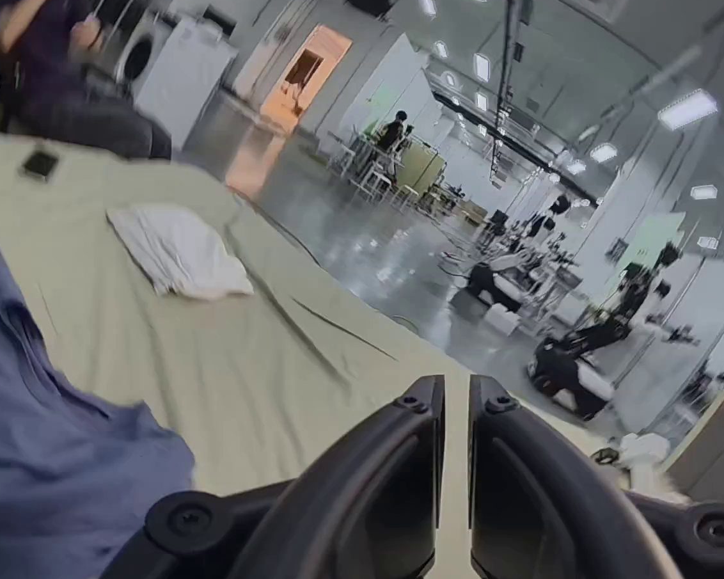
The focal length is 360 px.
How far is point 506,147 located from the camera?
21.529 feet

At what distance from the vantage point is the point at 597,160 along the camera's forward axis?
19.308ft

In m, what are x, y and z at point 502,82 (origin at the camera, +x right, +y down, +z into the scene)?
(2.727, -4.256, 6.172)

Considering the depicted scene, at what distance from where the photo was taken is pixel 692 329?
2113 millimetres

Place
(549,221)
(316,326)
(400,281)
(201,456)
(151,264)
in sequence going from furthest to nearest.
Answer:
(549,221) > (400,281) > (316,326) > (151,264) > (201,456)

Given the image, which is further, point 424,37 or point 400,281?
point 424,37

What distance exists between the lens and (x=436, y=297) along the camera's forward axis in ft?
10.643

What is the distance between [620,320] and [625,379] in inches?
42.28

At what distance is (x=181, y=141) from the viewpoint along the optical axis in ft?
7.632

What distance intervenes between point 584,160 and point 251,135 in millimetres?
6254

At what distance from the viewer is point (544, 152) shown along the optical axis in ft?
21.409

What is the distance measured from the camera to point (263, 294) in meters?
0.746

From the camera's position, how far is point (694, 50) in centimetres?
233.1

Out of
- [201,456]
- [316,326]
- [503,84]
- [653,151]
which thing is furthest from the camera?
[503,84]

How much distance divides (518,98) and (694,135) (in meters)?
3.758

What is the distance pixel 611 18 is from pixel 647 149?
3.316m

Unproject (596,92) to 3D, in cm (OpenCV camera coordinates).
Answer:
(463.2, -398.7, 547.8)

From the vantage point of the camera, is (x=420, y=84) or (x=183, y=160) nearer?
(x=183, y=160)

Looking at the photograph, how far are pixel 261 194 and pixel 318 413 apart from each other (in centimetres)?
272.9

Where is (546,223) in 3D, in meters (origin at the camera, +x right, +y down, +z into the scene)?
(1.966, -0.682, 3.482)

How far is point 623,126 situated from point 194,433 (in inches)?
300.21

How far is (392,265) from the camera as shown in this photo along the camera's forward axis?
3.364 m

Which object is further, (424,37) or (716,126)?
(424,37)
